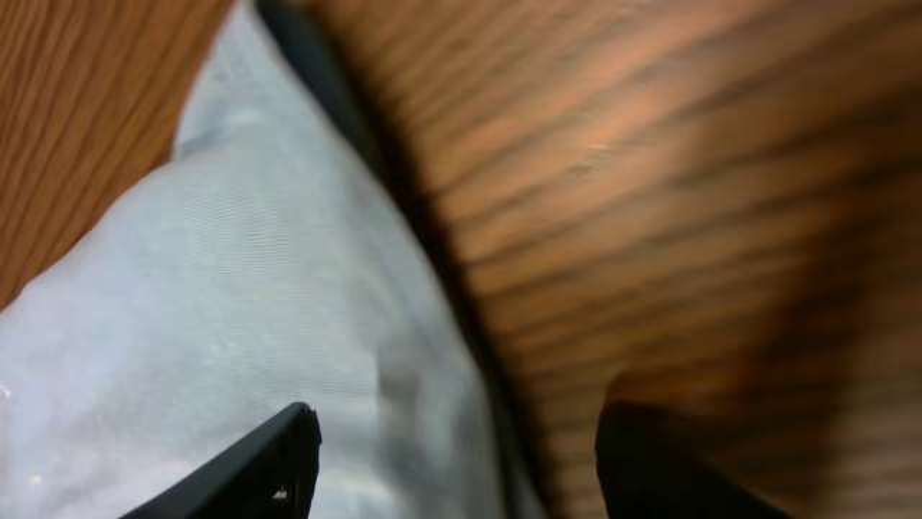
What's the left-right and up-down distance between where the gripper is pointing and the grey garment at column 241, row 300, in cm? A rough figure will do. 6 centimetres left and 1 centimetre up
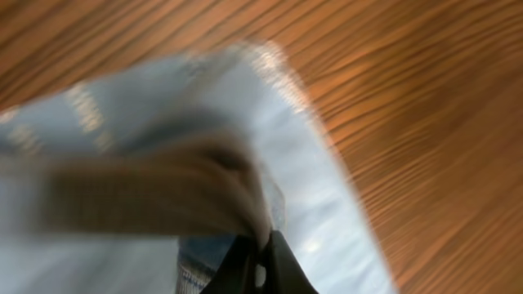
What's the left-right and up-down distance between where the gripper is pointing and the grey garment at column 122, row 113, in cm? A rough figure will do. 8 centimetres left and 3 centimetres up
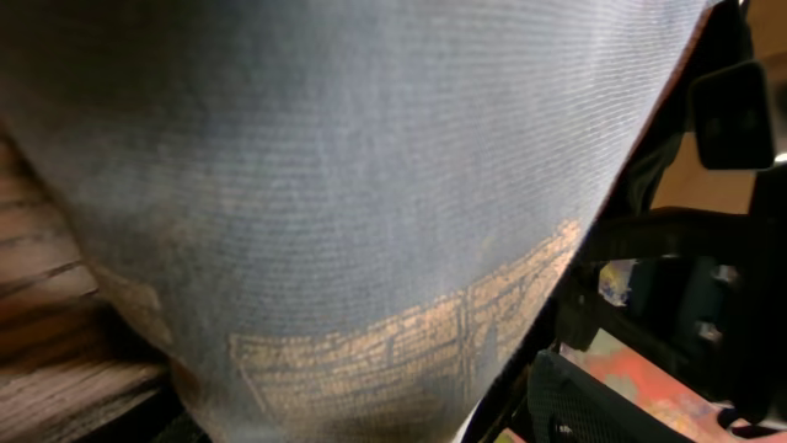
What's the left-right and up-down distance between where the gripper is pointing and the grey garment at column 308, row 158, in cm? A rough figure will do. 1 centimetre left and 5 centimetres up
